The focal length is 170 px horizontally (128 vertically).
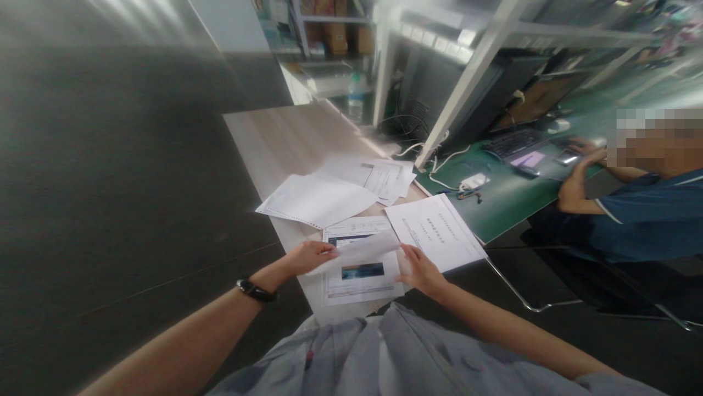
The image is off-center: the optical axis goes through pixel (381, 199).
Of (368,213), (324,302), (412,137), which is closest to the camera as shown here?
(324,302)

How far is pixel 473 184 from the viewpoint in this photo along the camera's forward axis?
671mm

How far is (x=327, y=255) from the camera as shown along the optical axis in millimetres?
340

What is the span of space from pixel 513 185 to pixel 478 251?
16.50 inches

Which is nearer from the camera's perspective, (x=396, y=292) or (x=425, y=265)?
(x=425, y=265)

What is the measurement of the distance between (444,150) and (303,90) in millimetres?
993

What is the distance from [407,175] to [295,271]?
1.786ft

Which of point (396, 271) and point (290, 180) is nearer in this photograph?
point (396, 271)

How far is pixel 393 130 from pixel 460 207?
52.9 centimetres

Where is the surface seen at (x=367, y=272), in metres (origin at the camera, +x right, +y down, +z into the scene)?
(-0.038, 0.269, 0.485)

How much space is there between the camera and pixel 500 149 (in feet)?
2.689

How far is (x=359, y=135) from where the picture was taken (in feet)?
2.461

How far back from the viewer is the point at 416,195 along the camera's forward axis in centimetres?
65.0

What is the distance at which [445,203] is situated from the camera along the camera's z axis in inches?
24.34

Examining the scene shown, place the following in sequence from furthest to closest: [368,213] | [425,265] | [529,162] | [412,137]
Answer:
[529,162]
[412,137]
[368,213]
[425,265]

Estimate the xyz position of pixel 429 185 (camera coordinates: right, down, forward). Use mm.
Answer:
(189, -72, 668)

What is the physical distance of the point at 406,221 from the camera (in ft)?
1.916

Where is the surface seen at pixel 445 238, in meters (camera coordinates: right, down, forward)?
(0.210, 0.168, 0.565)

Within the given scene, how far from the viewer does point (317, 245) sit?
0.337m

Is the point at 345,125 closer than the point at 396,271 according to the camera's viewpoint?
No

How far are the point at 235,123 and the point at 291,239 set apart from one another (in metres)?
0.767

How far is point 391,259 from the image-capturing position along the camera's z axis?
51.2cm

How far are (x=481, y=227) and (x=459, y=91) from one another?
0.518 m
